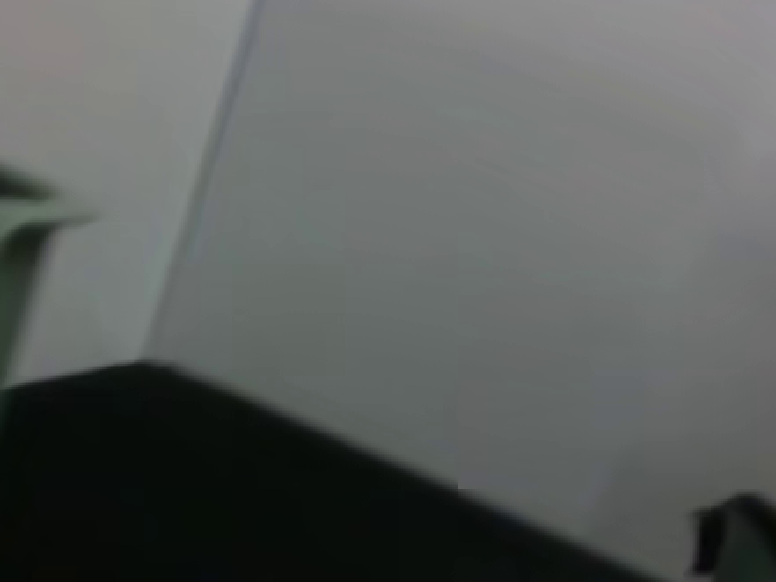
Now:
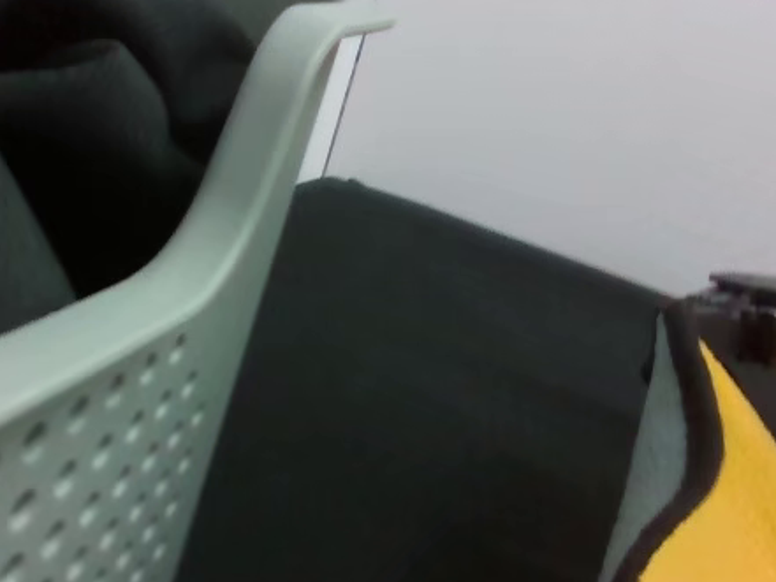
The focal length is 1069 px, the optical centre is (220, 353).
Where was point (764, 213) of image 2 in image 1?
[527, 414]
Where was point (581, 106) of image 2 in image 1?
[372, 309]
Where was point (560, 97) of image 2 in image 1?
[354, 300]
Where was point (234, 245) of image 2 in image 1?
out of view
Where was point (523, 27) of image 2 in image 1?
[322, 237]
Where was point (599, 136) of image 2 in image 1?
[387, 337]
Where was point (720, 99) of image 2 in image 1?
[488, 312]
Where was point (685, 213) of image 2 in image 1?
[460, 410]
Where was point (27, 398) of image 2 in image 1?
out of view
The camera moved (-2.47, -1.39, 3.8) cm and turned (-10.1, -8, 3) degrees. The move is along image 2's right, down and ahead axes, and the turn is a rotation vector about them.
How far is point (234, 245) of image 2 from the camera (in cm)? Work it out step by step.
Match in image 1: out of view, so can't triangulate
Estimated depth ≈ 15.0 cm
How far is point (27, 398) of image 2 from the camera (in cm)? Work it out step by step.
Match in image 1: out of view, so can't triangulate
Estimated depth ≈ 11.0 cm
